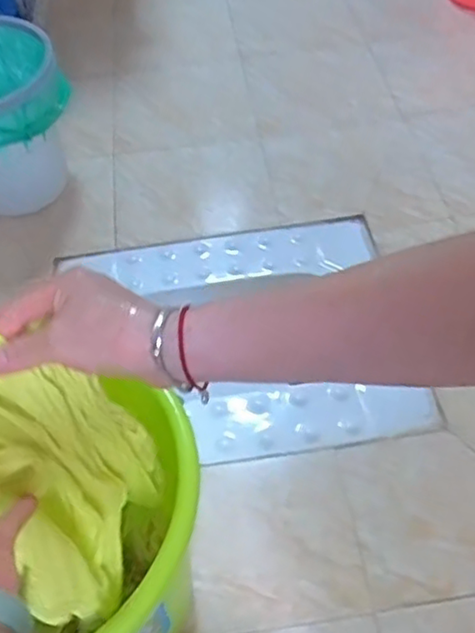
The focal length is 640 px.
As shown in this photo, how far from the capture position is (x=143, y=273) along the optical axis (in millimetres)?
1091

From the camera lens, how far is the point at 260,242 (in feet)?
3.687

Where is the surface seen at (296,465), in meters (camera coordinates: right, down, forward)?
(0.079, 0.198, 0.871)

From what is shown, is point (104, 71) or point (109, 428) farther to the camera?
point (104, 71)

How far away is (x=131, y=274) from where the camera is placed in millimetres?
1084

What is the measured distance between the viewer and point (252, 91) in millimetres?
1353

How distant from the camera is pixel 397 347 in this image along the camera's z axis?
1.086 feet

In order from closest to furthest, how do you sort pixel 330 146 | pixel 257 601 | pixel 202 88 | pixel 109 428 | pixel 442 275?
pixel 442 275 → pixel 109 428 → pixel 257 601 → pixel 330 146 → pixel 202 88

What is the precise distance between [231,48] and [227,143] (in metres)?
0.341

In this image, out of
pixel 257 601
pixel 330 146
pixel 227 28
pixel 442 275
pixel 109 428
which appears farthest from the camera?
pixel 227 28

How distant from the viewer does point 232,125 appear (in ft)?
4.210

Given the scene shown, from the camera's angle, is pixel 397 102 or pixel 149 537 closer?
pixel 149 537

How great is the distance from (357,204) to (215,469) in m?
0.551

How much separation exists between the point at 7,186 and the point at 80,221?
0.138m

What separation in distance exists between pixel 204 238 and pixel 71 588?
2.394 feet

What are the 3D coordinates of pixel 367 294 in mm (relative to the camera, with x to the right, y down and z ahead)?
(68, -12, 330)

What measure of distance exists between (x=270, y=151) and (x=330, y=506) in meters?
0.703

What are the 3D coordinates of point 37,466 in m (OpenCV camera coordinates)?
(-0.124, 0.093, 0.408)

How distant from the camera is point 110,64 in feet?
4.570

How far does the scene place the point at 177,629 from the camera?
2.490 feet

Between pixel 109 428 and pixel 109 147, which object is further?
pixel 109 147

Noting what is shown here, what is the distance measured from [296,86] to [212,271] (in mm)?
518

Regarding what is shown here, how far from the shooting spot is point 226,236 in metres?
1.136
